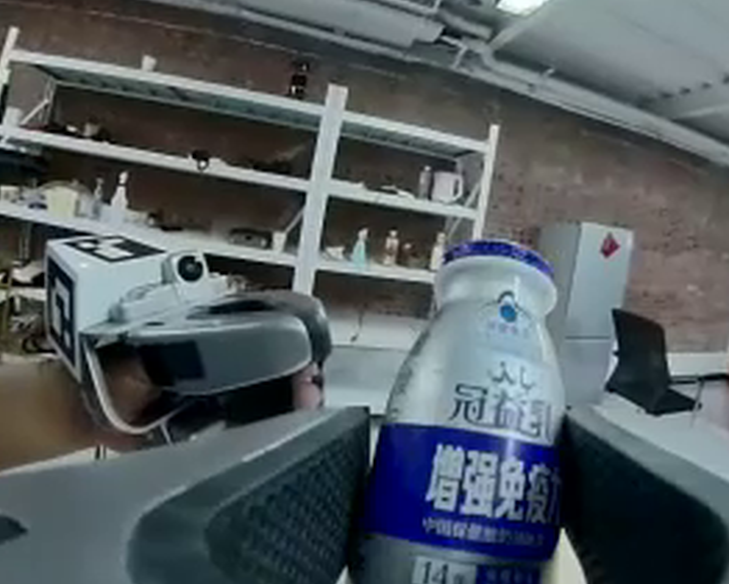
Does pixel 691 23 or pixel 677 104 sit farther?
pixel 677 104

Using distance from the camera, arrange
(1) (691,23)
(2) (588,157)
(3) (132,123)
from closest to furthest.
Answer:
1. (1) (691,23)
2. (3) (132,123)
3. (2) (588,157)

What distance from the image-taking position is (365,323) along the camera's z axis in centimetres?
304.5

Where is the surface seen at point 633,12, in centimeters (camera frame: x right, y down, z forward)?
(178.8, -187.3, 208.8)

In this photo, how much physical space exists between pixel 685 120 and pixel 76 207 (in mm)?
5605

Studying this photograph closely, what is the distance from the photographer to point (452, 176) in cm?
292.8

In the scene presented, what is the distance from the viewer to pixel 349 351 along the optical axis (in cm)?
340.2

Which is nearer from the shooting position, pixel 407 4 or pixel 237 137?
pixel 407 4

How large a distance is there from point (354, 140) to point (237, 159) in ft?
2.925

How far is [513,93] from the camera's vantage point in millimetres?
3288

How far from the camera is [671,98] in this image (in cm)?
319.1

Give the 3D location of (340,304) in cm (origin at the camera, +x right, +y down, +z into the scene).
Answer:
(-18.2, 9.8, 333.5)

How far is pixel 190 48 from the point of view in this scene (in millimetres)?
2905

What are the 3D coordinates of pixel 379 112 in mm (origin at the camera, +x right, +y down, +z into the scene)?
(87, -1414, 3177)

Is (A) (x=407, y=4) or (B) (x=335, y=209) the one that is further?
(B) (x=335, y=209)

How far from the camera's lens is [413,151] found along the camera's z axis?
10.537ft

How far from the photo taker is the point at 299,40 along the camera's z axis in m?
2.980

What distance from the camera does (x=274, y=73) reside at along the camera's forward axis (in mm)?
3020

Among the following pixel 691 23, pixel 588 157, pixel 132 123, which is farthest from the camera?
pixel 588 157

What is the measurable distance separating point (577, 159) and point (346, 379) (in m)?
2.834

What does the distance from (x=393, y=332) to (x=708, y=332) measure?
420.7 cm

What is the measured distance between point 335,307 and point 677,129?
11.773 feet

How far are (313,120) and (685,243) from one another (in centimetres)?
420.8
